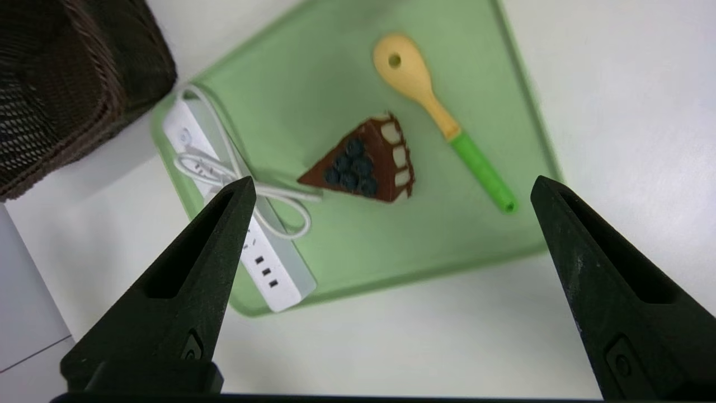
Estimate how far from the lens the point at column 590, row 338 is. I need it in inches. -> 3.4
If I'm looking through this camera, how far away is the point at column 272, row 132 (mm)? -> 365
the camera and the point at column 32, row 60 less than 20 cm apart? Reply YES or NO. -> NO
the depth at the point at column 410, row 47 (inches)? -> 11.0
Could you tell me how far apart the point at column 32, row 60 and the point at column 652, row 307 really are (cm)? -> 66.2
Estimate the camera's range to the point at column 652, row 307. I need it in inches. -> 2.8
